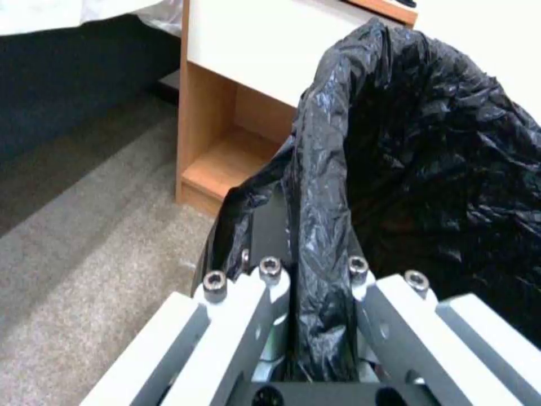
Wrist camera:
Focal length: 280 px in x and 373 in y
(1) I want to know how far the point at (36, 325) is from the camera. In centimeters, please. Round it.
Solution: 45 cm.
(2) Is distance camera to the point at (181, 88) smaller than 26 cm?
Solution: No.
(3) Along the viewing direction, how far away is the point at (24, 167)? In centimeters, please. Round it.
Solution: 66 cm.
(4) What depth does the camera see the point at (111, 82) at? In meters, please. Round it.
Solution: 0.51 m.
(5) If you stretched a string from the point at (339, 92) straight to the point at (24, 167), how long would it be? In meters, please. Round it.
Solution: 0.83 m.
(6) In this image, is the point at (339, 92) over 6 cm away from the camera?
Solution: Yes.
